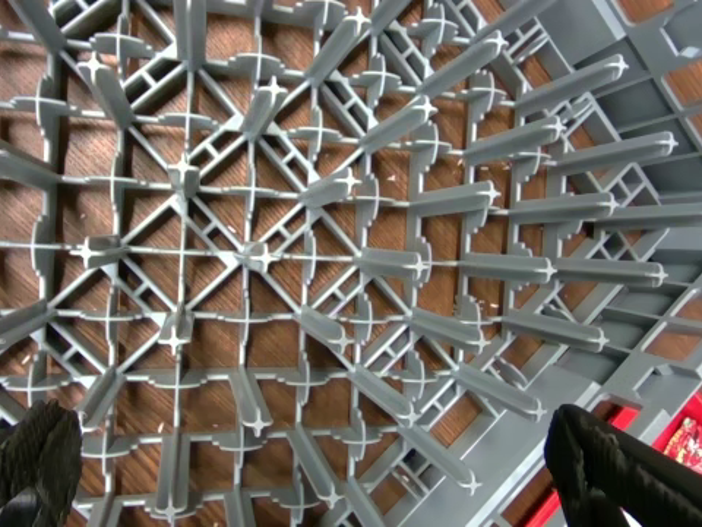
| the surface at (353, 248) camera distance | 30 cm |
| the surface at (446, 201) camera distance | 28 cm |
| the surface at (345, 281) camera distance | 31 cm |
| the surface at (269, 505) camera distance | 30 cm |
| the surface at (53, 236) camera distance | 26 cm |
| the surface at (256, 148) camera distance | 29 cm |
